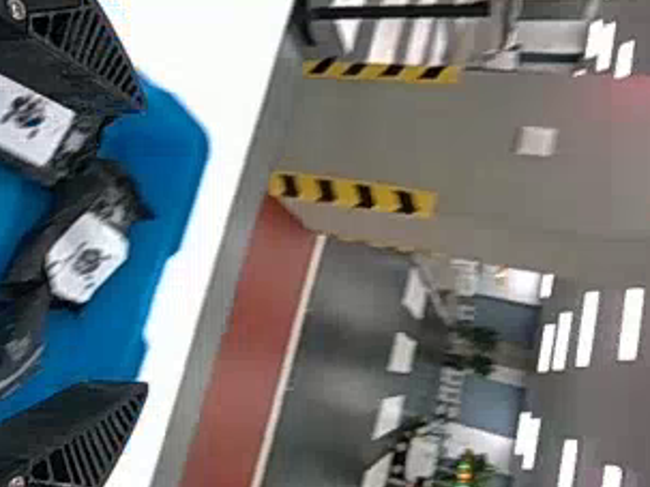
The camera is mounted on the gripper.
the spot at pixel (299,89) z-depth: 235.5 centimeters
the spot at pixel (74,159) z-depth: 35.6 centimeters
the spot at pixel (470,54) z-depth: 811.3 centimeters
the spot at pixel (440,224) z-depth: 211.1 centimeters
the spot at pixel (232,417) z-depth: 259.8 centimeters
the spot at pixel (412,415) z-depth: 949.6 centimeters
